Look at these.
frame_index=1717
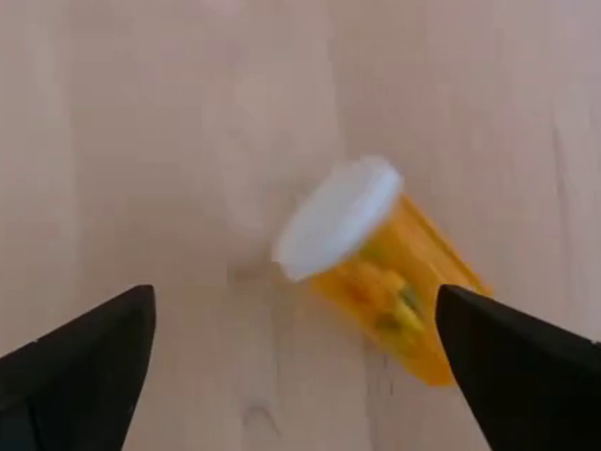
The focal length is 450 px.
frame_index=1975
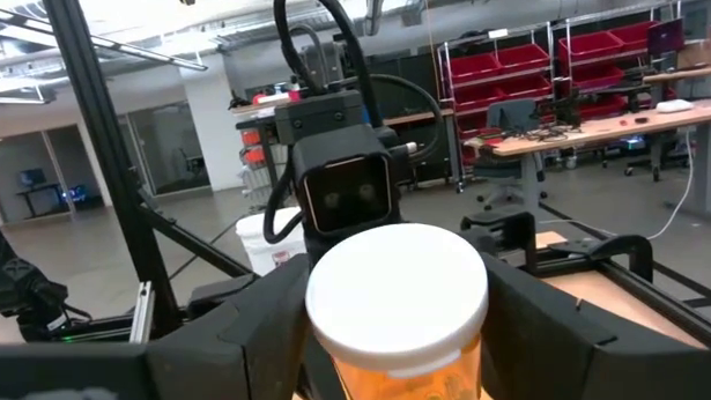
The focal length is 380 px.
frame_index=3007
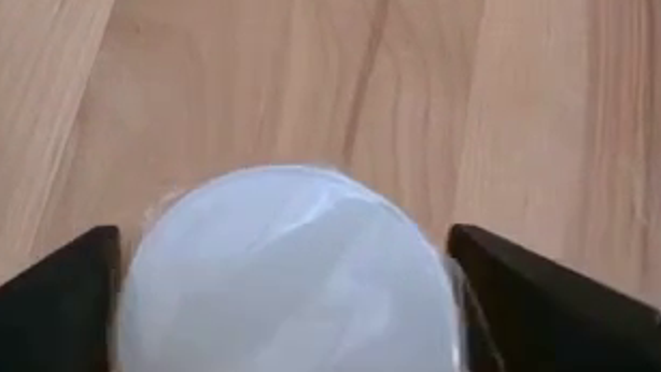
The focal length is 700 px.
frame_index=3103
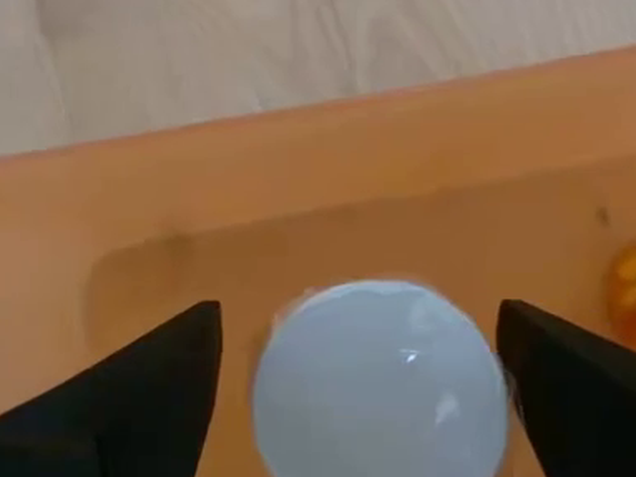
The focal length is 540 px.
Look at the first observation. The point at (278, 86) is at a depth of 16.0 centimetres.
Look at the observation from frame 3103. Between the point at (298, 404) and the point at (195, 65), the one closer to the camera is the point at (298, 404).
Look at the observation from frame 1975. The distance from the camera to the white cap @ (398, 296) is 8.7 centimetres.
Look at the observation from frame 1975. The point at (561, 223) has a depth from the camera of 289.0 centimetres.
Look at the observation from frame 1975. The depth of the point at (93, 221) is 514.3 centimetres.
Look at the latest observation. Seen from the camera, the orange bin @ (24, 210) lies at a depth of 16.8 centimetres.
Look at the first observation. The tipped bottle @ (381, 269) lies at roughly 14.3 centimetres from the camera.
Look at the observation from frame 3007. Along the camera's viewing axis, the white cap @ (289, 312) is 9.1 centimetres out.
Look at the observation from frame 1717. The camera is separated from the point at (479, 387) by 9.4 centimetres.
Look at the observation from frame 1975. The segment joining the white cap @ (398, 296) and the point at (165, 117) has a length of 577.2 centimetres.
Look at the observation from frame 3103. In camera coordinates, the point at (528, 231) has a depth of 16.3 centimetres.
